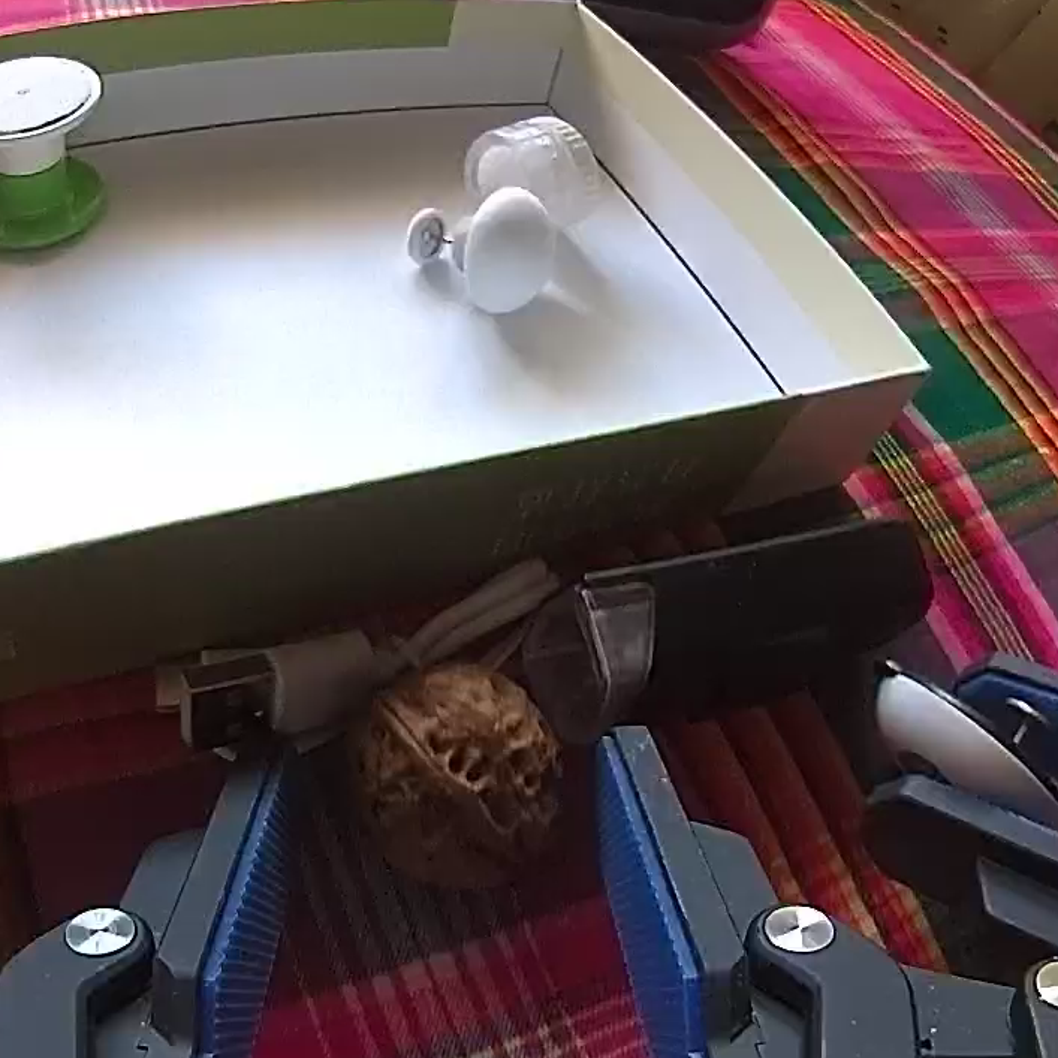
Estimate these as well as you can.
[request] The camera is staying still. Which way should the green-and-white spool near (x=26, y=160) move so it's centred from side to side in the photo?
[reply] right
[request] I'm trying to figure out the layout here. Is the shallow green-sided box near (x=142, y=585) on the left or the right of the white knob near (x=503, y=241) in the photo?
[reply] left
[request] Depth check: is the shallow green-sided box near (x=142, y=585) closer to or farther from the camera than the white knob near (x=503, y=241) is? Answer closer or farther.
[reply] closer
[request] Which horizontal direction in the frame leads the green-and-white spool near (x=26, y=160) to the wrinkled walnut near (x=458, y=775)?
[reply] right
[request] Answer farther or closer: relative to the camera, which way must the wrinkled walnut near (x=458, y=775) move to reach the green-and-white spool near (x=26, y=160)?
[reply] farther
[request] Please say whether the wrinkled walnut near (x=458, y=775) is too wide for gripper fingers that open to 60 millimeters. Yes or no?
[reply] no
